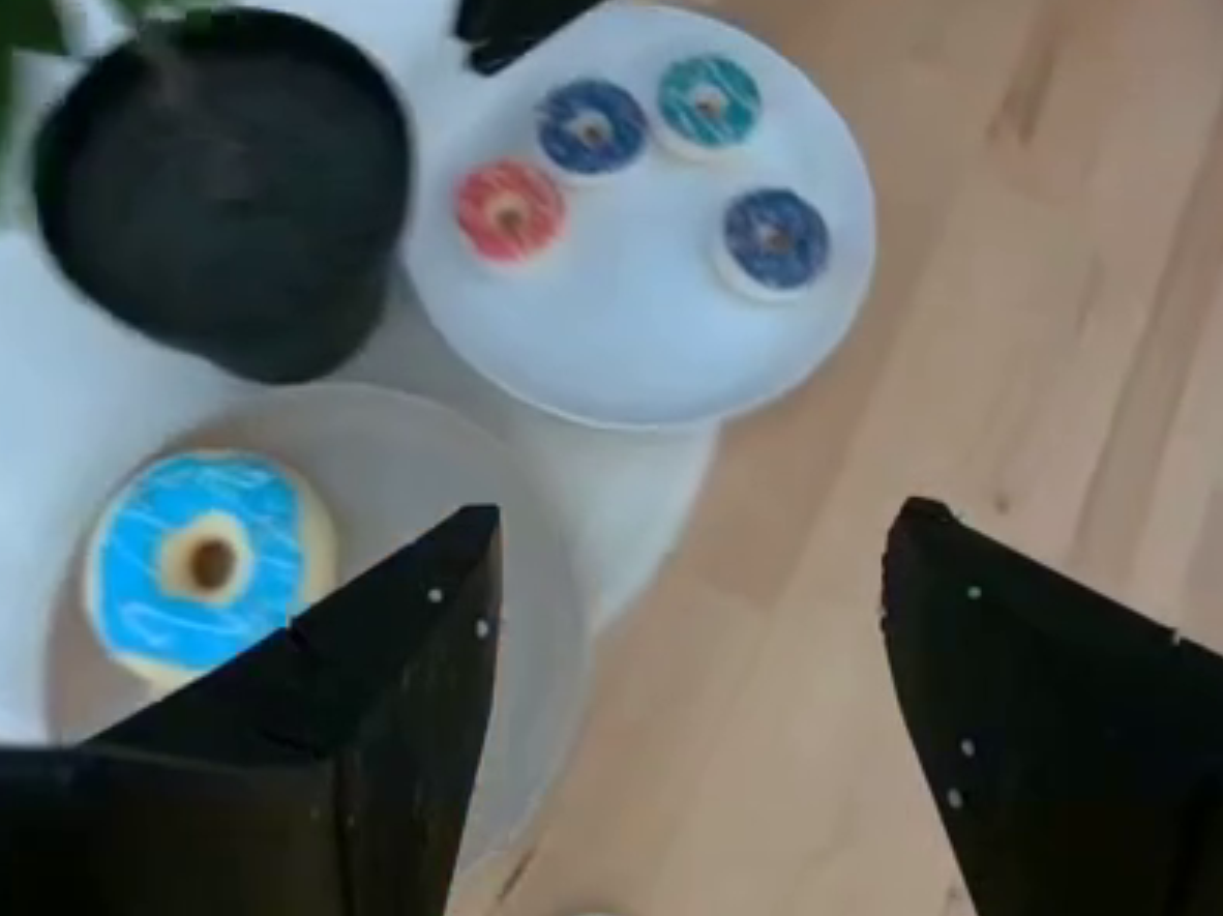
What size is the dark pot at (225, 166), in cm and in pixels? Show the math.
Actual size ≈ 12.1 cm
Opposite edges: (57, 106), (392, 247)
Size in the image = sqrt((392 - 57)^2 + (247 - 106)^2) = 363 px
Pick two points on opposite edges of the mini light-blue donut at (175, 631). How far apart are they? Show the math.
Actual size ≈ 7.3 cm
Opposite edges: (88, 563), (305, 563)
Size in the image = 305 - 88 = 217 px
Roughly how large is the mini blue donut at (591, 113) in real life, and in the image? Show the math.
Actual size ≈ 4.6 cm
Opposite edges: (538, 127), (647, 127)
Size in the image = 647 - 538 = 109 px
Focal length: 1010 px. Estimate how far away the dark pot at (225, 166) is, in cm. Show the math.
Distance from the camera = focal length * actual size / size in the image = 1010 * 12.1 / 363 = 33.7 cm
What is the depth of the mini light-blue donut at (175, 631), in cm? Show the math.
Distance from the camera = focal length * actual size / size in the image = 1010 * 7.3 / 217 = 34.0 cm
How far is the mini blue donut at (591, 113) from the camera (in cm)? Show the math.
Distance from the camera = focal length * actual size / size in the image = 1010 * 4.6 / 109 = 42.6 cm
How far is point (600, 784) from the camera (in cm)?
35.9
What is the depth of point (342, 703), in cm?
6.2
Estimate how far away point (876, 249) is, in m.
0.438
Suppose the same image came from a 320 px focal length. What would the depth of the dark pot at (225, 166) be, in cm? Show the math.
Distance from the camera = focal length * actual size / size in the image = 320 * 12.1 / 363 = 10.7 cm
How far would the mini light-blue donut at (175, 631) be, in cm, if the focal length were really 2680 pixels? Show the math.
Distance from the camera = focal length * actual size / size in the image = 2680 * 7.3 / 217 = 90.2 cm
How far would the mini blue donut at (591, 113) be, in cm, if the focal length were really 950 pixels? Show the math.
Distance from the camera = focal length * actual size / size in the image = 950 * 4.6 / 109 = 40.1 cm
